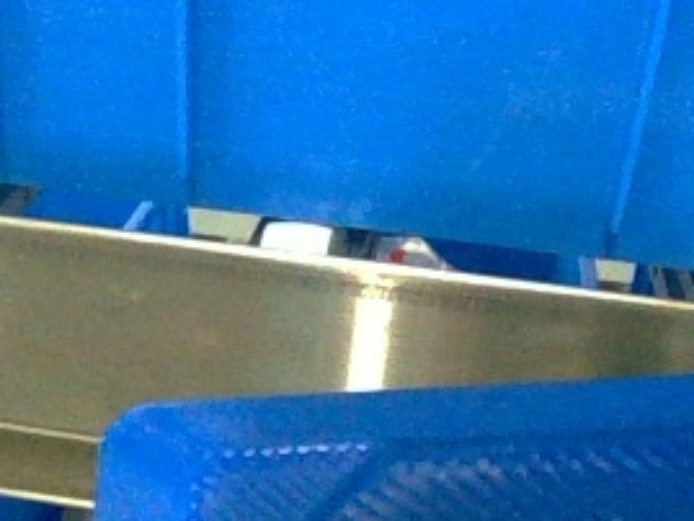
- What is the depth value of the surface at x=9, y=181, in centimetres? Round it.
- Around 33 cm.
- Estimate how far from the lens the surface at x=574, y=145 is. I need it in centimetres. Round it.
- It's about 30 cm away.
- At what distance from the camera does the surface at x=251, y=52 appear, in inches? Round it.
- I'd say 12 in.
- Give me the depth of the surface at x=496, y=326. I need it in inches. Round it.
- Its depth is about 10 in.
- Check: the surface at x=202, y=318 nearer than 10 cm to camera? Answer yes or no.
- no
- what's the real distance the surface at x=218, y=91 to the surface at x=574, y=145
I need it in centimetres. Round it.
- It comes to 11 cm.
